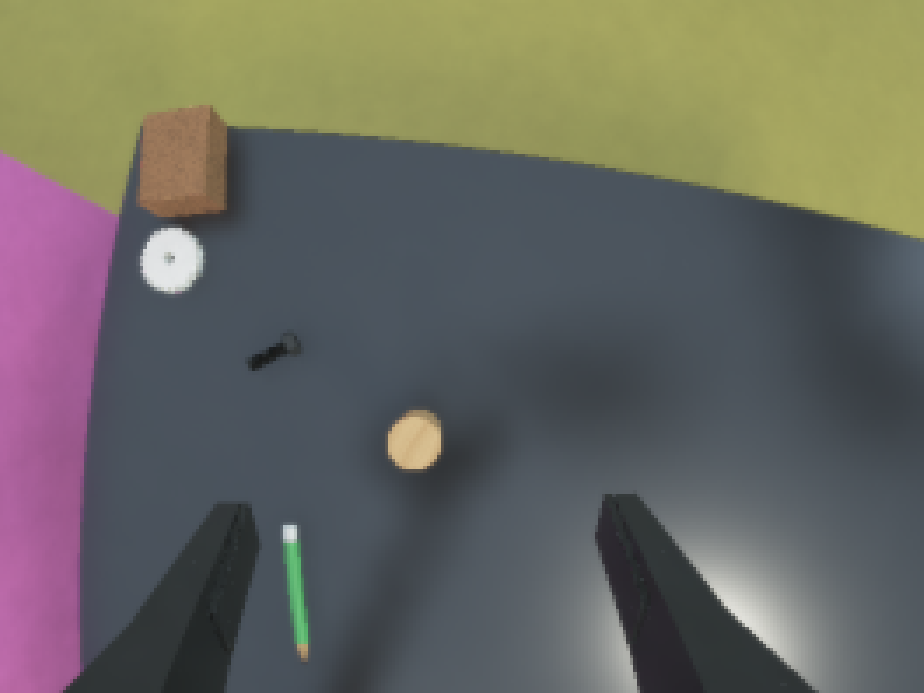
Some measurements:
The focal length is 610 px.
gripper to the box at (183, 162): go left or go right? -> Left.
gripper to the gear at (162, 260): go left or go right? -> Left.
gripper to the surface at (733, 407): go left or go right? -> Right.
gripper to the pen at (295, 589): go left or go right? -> Left.
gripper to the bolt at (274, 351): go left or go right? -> Left.
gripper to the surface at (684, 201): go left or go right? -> Right.
